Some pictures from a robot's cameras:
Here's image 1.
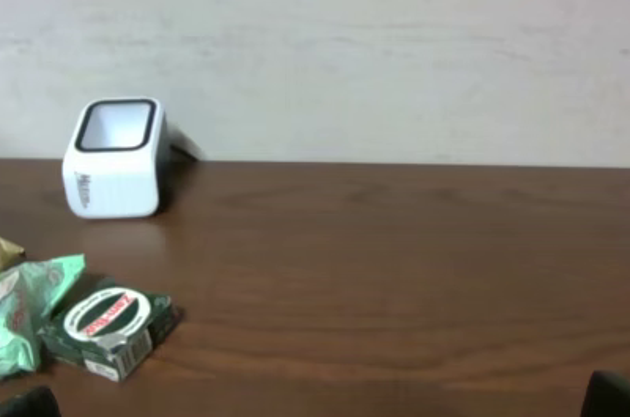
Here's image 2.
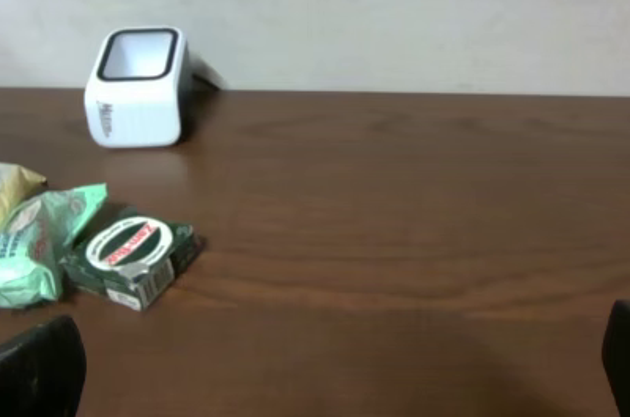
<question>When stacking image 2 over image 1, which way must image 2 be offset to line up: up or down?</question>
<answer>Down</answer>
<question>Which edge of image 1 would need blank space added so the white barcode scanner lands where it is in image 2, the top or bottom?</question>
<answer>Bottom</answer>
